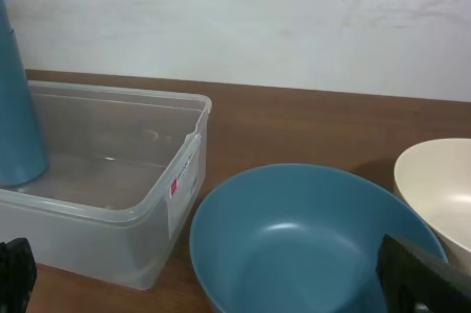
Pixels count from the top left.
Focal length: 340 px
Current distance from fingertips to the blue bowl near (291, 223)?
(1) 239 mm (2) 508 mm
1
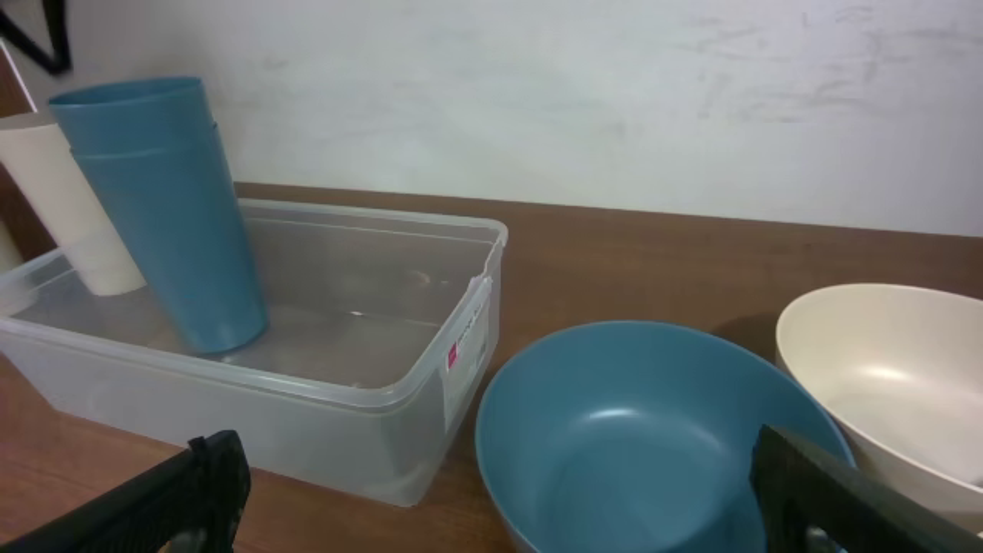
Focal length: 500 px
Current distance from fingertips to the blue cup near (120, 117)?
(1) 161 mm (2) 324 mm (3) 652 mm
2
